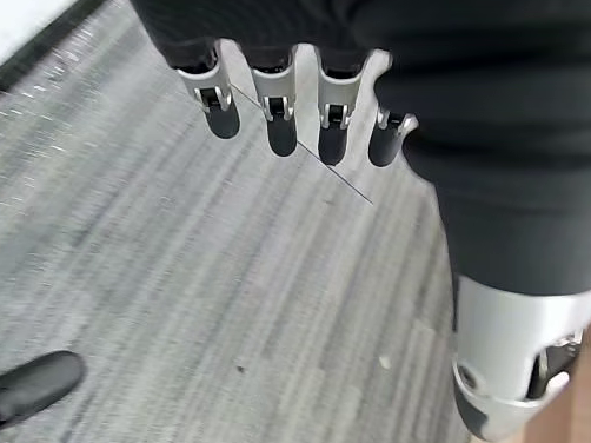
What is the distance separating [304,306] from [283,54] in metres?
0.642

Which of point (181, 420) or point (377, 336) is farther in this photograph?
point (377, 336)

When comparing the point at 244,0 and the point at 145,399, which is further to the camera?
the point at 145,399

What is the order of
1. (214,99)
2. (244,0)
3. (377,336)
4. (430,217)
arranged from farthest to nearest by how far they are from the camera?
(430,217) → (377,336) → (214,99) → (244,0)

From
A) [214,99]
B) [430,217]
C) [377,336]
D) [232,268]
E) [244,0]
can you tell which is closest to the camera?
[244,0]

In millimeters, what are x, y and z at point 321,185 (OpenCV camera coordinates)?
(61, -80, 839)

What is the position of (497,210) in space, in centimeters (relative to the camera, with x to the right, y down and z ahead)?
(3.4, -0.2, 6.1)

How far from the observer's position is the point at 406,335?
85.1 centimetres

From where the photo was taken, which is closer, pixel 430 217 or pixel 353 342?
pixel 353 342

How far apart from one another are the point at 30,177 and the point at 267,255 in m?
0.388

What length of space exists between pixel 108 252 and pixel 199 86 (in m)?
0.513

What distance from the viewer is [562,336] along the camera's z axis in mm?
68

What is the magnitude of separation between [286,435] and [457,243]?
0.679 m

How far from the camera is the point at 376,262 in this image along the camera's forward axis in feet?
2.829

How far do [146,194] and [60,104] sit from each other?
181 mm

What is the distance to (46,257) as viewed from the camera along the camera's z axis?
0.532 m

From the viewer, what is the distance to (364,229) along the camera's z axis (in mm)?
870

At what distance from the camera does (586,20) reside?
44mm

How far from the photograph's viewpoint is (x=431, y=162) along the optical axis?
6.5 cm

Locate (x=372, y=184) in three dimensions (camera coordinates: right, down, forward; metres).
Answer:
(0.194, -0.091, 0.925)

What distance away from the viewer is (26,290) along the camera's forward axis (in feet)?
1.667

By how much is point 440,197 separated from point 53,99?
2.256 ft

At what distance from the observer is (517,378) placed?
0.248ft
